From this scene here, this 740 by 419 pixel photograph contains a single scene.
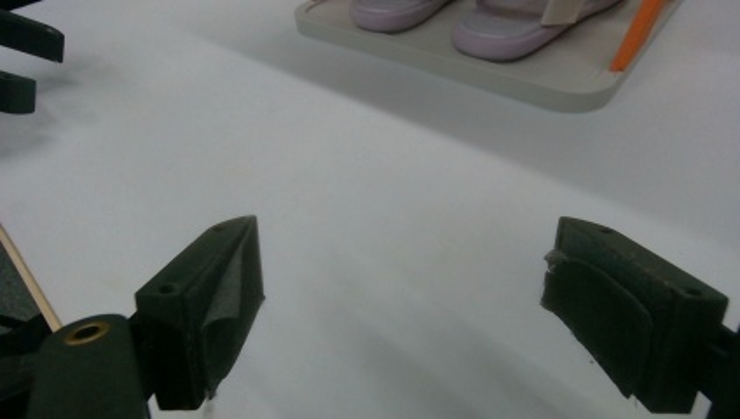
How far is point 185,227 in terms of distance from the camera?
0.178 metres

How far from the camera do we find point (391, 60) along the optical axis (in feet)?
0.848

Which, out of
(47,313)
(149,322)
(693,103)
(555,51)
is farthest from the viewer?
(555,51)

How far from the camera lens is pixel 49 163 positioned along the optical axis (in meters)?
0.223

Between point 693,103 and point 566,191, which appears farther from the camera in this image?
point 693,103

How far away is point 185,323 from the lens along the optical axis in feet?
0.207

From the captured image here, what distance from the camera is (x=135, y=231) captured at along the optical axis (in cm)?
17.9

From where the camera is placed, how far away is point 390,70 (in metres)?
0.250

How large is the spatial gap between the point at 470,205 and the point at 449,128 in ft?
0.182

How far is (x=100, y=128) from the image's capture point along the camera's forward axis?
9.54 inches

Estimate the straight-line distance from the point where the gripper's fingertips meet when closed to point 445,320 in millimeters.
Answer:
45

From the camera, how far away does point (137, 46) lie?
321mm

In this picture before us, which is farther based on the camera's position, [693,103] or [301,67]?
[301,67]

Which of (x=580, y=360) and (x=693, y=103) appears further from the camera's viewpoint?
(x=693, y=103)

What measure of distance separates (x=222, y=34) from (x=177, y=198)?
193mm

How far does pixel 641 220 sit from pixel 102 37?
432 millimetres

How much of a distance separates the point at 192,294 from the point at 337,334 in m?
0.081

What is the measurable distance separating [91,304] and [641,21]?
0.289 m

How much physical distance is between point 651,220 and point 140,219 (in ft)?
0.752

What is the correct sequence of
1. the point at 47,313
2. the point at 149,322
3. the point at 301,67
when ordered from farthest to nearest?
1. the point at 301,67
2. the point at 47,313
3. the point at 149,322

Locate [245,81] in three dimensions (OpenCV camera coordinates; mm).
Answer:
(-86, -89, 262)

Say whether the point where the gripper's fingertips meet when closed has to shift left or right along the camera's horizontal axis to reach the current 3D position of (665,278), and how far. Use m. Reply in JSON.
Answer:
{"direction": "right", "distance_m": 0.043}

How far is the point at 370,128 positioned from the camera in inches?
8.35

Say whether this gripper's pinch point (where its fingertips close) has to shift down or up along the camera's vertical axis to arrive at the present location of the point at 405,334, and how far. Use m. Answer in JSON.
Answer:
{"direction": "down", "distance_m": 0.038}

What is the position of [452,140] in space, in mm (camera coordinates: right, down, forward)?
(44, -36, 198)

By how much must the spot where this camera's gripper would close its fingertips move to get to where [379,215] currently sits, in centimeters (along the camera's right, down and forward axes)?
(-0.4, -0.4, 5.8)

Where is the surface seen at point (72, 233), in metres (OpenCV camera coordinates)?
(-0.145, 0.012, 0.183)
